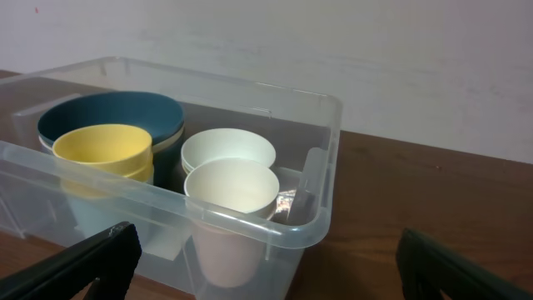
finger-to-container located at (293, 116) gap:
31.4 cm
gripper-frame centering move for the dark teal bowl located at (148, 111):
17.6 cm left, then 4.6 cm down
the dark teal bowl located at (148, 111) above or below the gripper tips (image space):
above
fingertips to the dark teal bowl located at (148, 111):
36.8 cm
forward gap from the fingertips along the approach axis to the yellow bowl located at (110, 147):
16.1 cm
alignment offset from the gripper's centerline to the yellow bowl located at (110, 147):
14.8 cm left, then 3.4 cm down
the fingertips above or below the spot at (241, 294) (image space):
above
